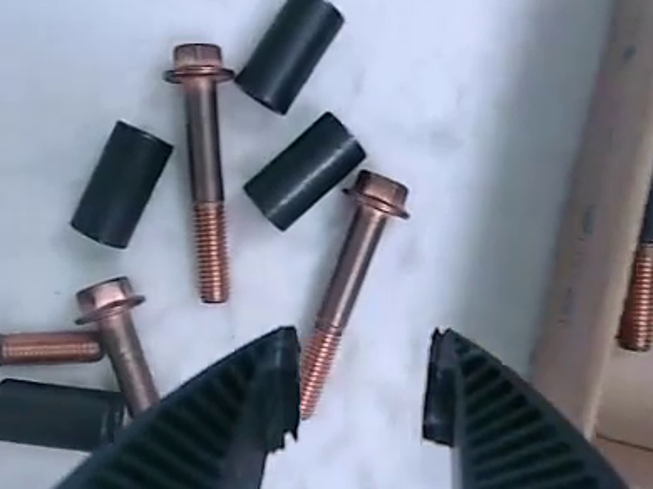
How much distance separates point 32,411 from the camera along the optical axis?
0.727ft

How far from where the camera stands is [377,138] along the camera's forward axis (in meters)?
0.23

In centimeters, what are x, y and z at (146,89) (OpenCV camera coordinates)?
(-5.5, -4.8, 23.4)

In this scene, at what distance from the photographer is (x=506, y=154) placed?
0.741 ft

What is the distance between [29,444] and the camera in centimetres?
22.4

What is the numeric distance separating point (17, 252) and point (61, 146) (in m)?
0.04

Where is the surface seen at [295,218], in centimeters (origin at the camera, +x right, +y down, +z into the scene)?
(-0.9, -0.8, 21.8)

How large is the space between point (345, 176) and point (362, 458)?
8.5cm

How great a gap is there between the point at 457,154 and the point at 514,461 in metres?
0.14

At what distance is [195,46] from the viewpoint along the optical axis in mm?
216

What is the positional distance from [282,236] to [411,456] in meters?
0.08

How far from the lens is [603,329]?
0.17 meters

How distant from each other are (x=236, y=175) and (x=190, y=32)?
0.05 metres

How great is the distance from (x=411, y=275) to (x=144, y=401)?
0.284ft

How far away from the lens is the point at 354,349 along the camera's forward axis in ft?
0.75

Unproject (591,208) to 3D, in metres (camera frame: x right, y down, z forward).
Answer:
(0.069, -0.009, 0.194)

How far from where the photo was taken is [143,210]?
0.741ft

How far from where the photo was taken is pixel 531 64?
22.5 centimetres
